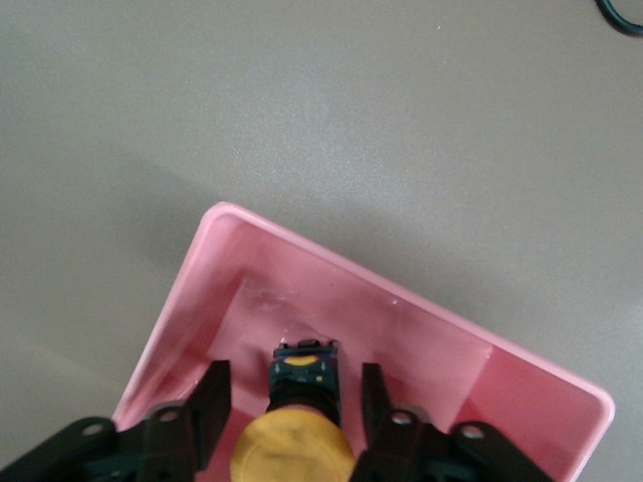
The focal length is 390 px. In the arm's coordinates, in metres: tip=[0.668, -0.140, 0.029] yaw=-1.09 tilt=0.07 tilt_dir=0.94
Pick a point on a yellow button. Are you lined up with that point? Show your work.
Yellow button: pixel (291, 444)
Spot straight below the gripper: (298, 383)
Error right in the picture ≈ 0.003 m
Error up in the picture ≈ 0.003 m
Picture right, in the arm's axes = (cos(yaw), sin(yaw)) = (cos(-1.09), sin(-1.09)) = (0.462, -0.887)
Picture up, in the arm's axes = (-sin(yaw), cos(yaw)) = (0.887, 0.462)
Move = error right · picture right + error up · picture up = 0.003 · (0.462, -0.887) + 0.003 · (0.887, 0.462) = (0.004, -0.001) m
Target = tip + move = (0.668, -0.140) + (0.004, -0.001) = (0.672, -0.141) m
Length of the move = √(0.004² + (-0.001)²) = 0.004 m
Lined up (within 0.02 m)? 0.004 < 0.02, so yes
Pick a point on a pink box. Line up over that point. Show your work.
Pink box: pixel (255, 286)
Spot straight below the gripper: (298, 383)
Error right in the picture ≈ -0.024 m
Error up in the picture ≈ 0.037 m
Picture right, in the arm's axes = (cos(yaw), sin(yaw)) = (cos(-1.09), sin(-1.09)) = (0.462, -0.887)
Picture up, in the arm's axes = (-sin(yaw), cos(yaw)) = (0.887, 0.462)
Move = error right · picture right + error up · picture up = -0.024 · (0.462, -0.887) + 0.037 · (0.887, 0.462) = (0.022, 0.038) m
Target = tip + move = (0.668, -0.140) + (0.022, 0.038) = (0.690, -0.102) m
Length of the move = √(0.022² + 0.038²) = 0.044 m
Lined up already (within 0.02 m)? 0.044 ≥ 0.02, so no
